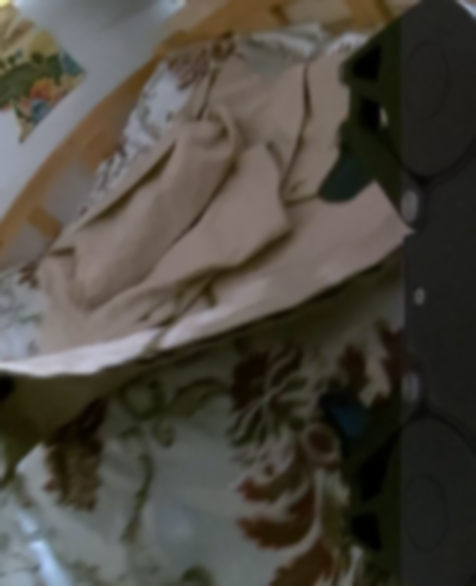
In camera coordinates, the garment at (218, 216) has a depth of 29 cm.
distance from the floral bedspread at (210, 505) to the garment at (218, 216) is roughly 24 cm
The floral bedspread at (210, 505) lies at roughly 15 cm from the camera.
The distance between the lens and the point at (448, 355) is 4 cm.
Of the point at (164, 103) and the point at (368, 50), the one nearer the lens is the point at (368, 50).
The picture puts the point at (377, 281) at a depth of 16 cm.
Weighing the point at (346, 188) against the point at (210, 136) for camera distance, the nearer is the point at (346, 188).
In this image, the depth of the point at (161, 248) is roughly 32 cm.
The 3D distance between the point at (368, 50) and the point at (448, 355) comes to 8 cm.
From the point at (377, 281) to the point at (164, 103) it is 51 cm.
